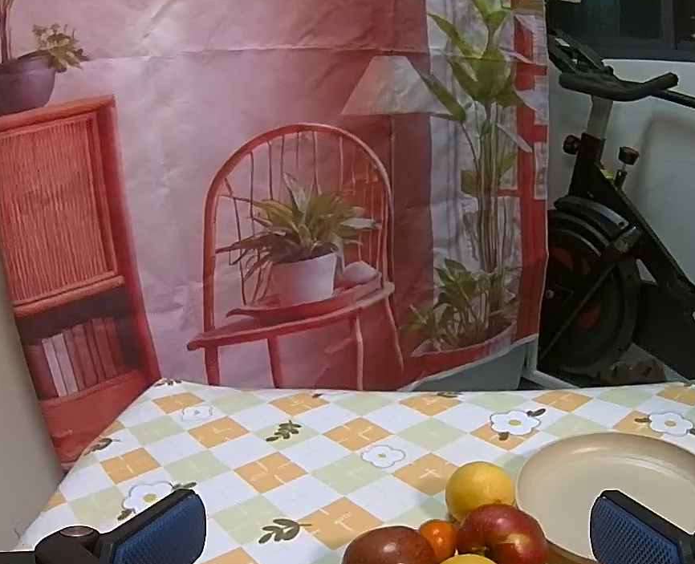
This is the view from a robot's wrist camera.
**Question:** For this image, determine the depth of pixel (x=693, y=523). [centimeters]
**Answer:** 42.1

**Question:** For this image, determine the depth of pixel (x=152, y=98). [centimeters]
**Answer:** 89.8

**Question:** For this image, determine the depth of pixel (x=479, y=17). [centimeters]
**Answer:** 125.3

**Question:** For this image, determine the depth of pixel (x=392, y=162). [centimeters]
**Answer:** 120.6

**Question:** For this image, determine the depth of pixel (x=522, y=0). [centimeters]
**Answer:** 130.8

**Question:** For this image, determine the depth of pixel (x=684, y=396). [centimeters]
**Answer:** 64.8

